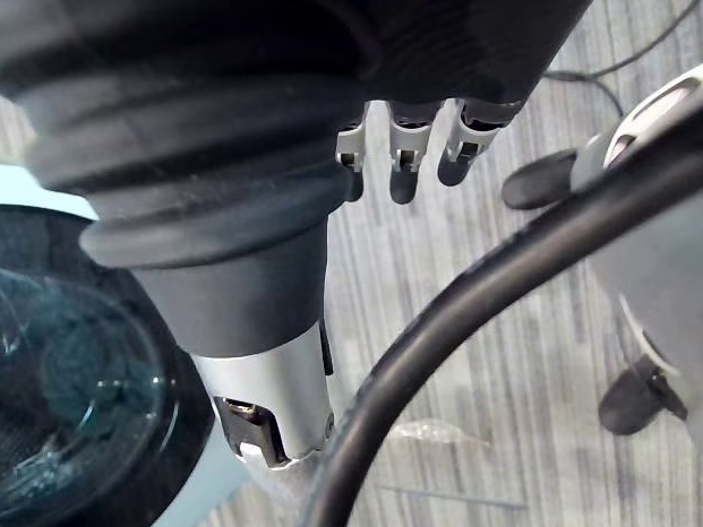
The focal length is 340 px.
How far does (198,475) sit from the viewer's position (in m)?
0.51

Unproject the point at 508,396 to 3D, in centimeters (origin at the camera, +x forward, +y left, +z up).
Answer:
(56.5, -26.0, -22.1)

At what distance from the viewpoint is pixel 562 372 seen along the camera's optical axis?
53.1 centimetres

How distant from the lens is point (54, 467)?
1.316 feet

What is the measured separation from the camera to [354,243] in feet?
2.15

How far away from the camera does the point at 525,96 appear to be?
0.344 ft

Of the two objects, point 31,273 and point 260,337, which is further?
point 31,273

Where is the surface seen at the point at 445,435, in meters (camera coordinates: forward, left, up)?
(0.615, -0.171, -0.314)

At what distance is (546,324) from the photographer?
0.53 metres

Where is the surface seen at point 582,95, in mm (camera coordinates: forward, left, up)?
(494, -324, 236)

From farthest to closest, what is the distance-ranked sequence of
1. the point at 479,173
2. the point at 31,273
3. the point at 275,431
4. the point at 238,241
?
the point at 479,173, the point at 31,273, the point at 275,431, the point at 238,241

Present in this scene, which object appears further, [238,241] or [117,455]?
[117,455]

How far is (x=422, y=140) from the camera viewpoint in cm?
15.1

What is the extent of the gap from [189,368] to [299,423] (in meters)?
0.54

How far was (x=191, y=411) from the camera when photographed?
523mm

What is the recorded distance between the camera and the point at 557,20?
69 millimetres

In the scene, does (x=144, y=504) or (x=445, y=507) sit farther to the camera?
(x=445, y=507)

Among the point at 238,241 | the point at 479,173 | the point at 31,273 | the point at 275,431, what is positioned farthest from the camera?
the point at 479,173

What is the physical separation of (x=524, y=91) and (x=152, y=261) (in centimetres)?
10.6

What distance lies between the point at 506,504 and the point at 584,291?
1.286ft

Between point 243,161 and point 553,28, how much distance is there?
2.70 inches

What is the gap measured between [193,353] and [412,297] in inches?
22.34

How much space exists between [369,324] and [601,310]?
366 mm
